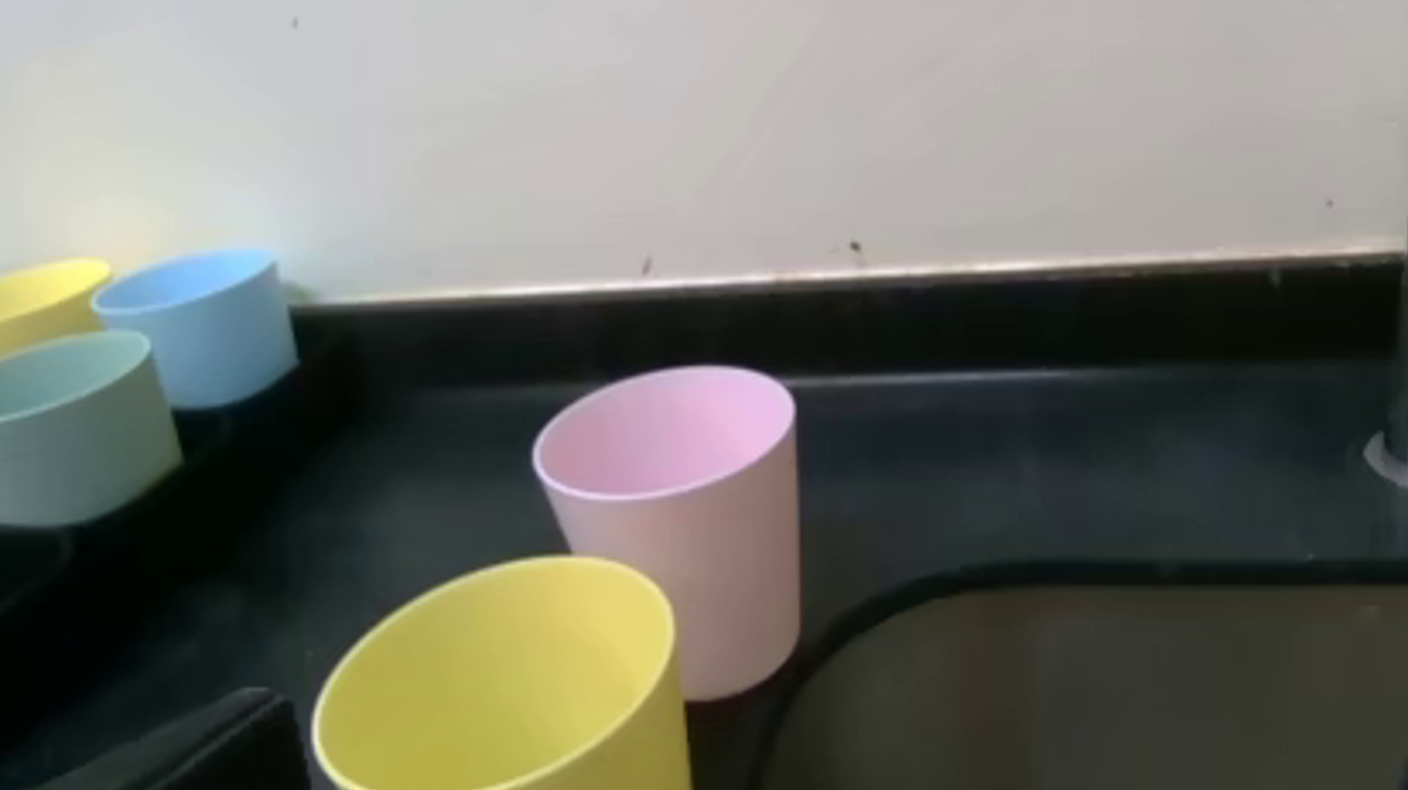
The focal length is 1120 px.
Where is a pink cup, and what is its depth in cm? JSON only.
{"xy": [664, 456], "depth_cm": 36.1}
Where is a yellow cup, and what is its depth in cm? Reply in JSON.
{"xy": [497, 719], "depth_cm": 26.9}
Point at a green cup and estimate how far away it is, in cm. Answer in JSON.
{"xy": [49, 422], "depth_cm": 38.9}
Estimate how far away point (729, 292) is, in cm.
51.4
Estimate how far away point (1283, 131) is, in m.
0.467
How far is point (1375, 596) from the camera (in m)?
0.334
